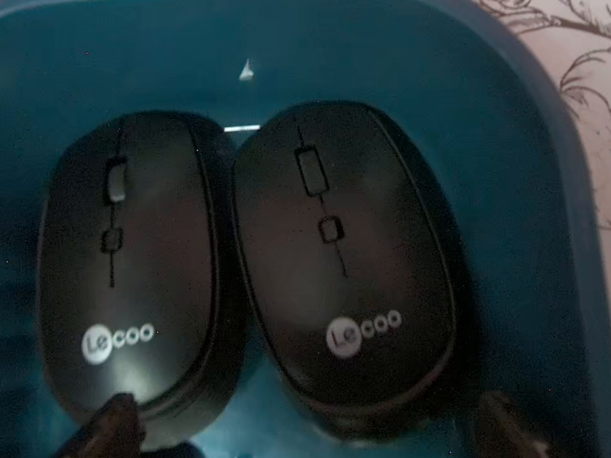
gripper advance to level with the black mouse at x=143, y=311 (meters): 0.029
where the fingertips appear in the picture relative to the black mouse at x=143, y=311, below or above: below
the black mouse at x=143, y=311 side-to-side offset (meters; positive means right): -0.047
